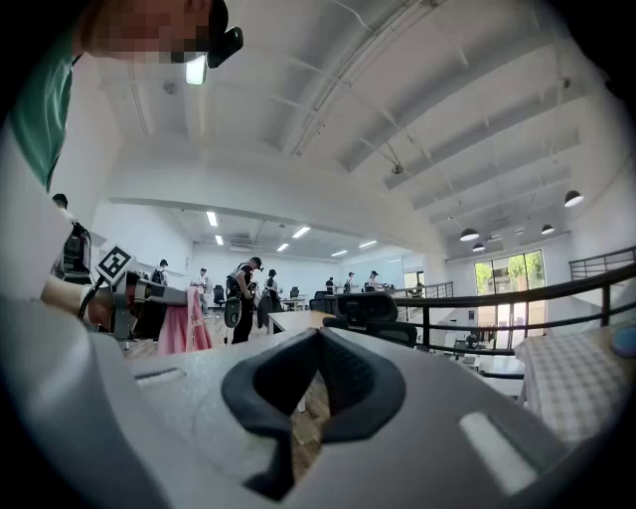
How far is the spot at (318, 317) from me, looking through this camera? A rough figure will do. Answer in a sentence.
In this image, the depth of the spot at (318, 317) is roughly 2.0 m.
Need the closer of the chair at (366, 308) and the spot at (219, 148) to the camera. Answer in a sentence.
Checking the chair at (366, 308) against the spot at (219, 148), the one with less depth is the chair at (366, 308).
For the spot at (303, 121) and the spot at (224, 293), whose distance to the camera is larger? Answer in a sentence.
Measured from the camera, the farther of the spot at (303, 121) and the spot at (224, 293) is the spot at (224, 293).
